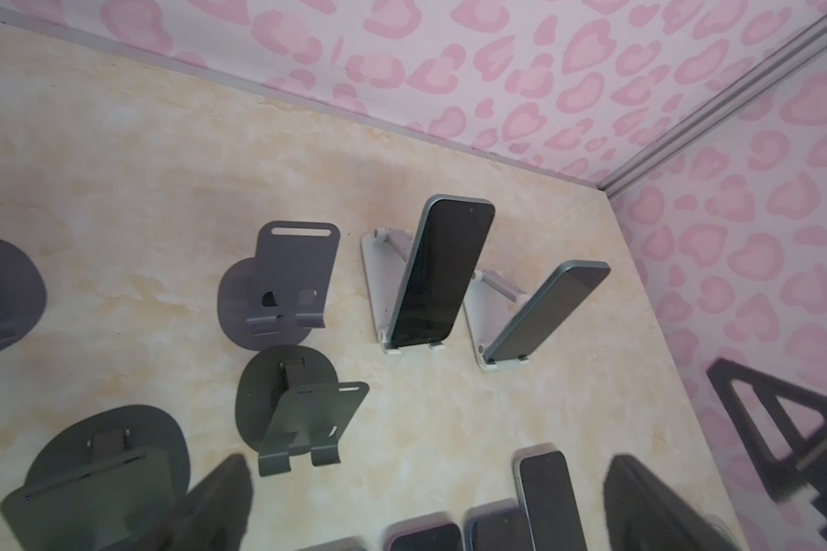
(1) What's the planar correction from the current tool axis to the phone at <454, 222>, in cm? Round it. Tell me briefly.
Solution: Go 2 cm to the right and 3 cm down.
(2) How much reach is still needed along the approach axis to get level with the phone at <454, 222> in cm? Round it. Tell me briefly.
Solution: Still 24 cm.
